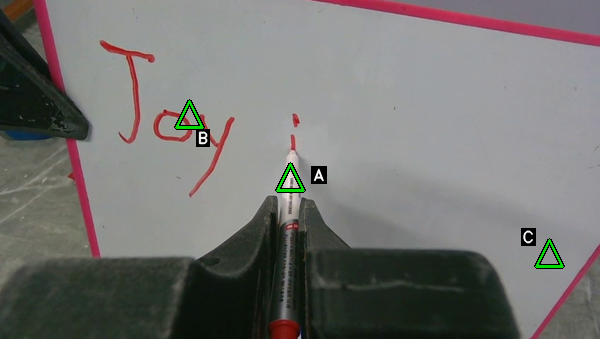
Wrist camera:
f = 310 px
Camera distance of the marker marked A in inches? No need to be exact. about 7 inches
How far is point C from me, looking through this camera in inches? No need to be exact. about 10 inches
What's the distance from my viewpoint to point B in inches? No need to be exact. about 7 inches
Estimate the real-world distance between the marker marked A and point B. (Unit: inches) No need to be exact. about 3 inches
